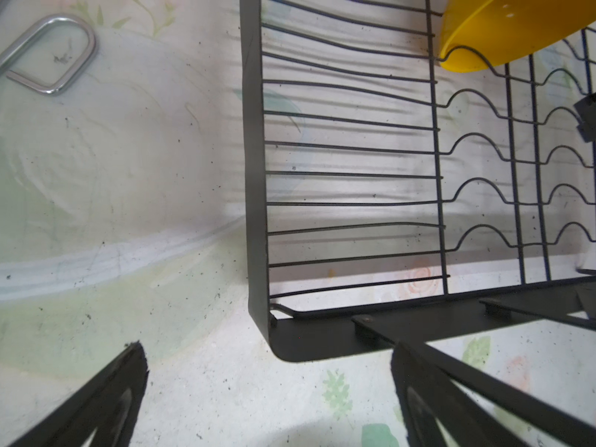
### Taking the dish rack near (347, 171) as the reference point, is the plain yellow bowl near (529, 24) to the right or to the left in the picture?
right

### Compared to the plain yellow bowl near (529, 24), is the dish rack near (347, 171) down or up on screen?
down

